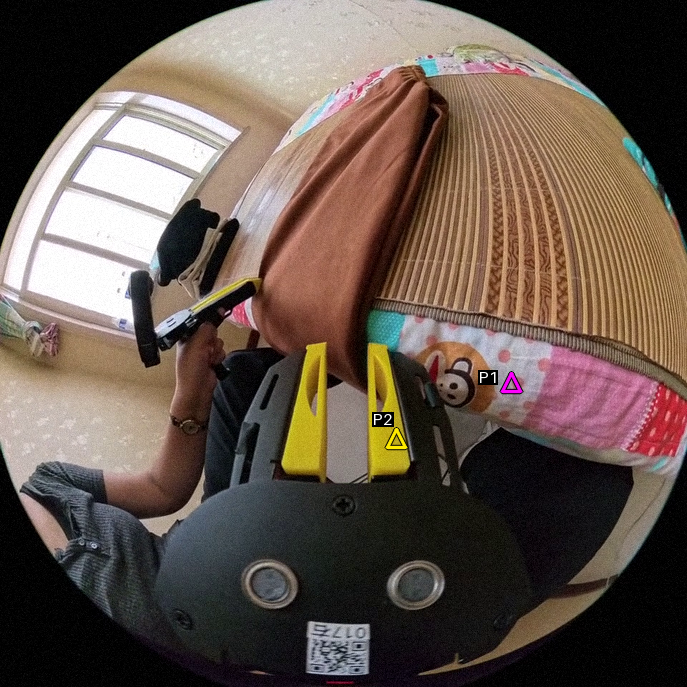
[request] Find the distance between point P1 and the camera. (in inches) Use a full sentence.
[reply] From where the picture was taken, point P1 is about 3.9 in away.
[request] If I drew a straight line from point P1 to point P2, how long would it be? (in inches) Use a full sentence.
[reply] The actual distance between point P1 and point P2 is close to 3.7 in.
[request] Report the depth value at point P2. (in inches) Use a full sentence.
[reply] Seen from the camera, point P2 lies at a depth of 2.7 in.
